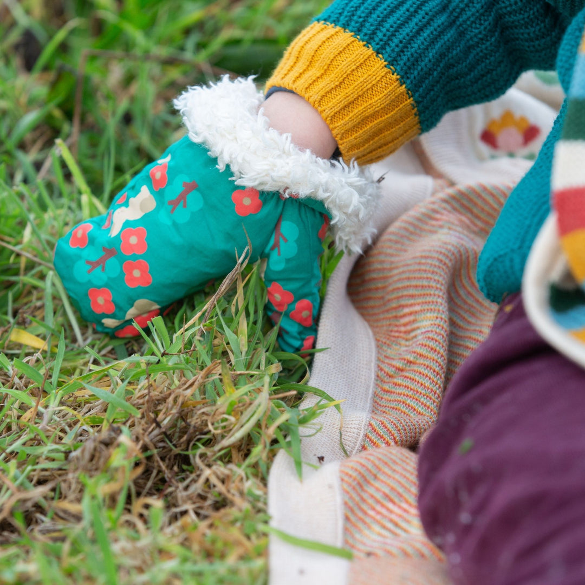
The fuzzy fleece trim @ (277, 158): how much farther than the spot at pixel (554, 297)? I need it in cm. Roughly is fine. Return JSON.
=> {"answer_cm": 6}
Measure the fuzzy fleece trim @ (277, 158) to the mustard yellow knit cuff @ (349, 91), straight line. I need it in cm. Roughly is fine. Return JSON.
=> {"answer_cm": 4}
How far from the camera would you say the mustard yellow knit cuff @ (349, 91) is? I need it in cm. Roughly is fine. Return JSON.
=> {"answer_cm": 41}
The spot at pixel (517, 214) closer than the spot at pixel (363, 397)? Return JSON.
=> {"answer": true}
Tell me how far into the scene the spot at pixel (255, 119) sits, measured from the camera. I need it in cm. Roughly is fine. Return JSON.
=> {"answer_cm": 41}
